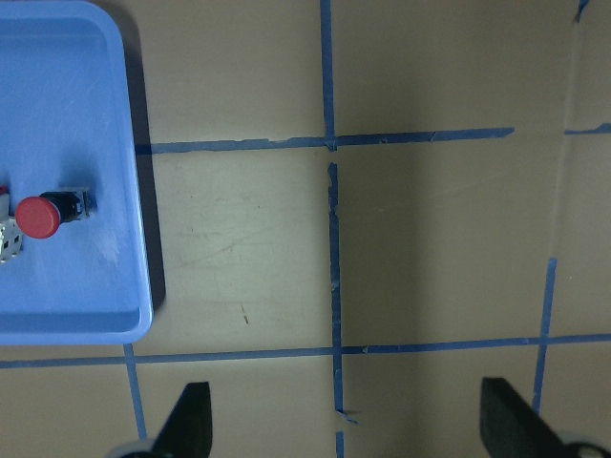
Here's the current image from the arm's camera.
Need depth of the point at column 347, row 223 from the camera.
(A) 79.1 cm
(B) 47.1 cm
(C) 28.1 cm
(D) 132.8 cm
B
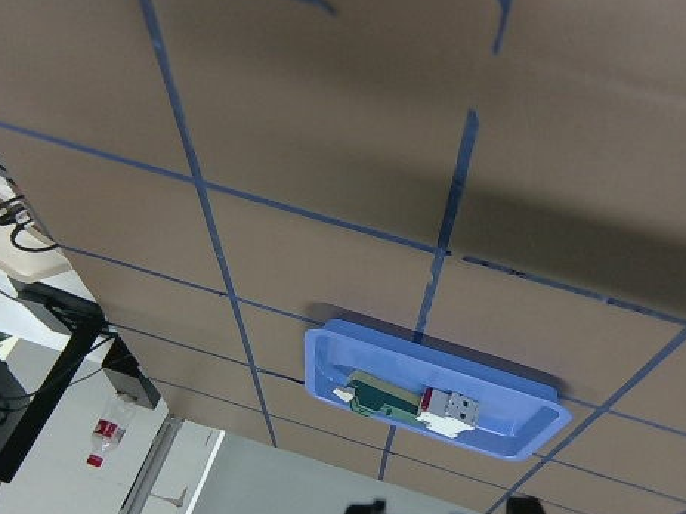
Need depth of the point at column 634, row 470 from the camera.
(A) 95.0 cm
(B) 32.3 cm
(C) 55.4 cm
A
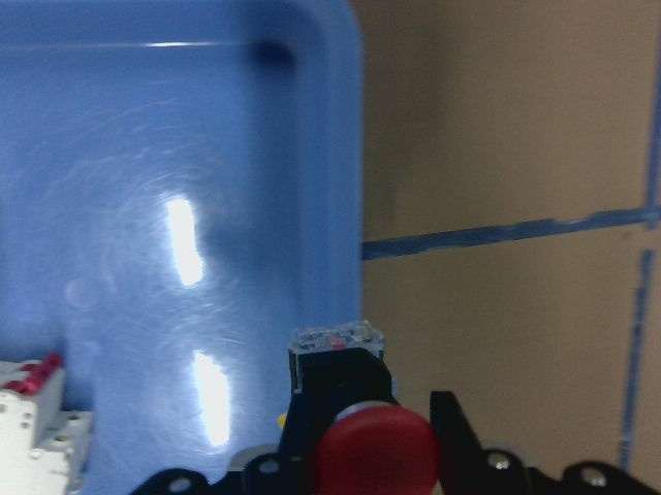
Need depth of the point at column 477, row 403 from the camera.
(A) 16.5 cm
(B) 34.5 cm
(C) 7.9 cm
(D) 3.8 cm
B
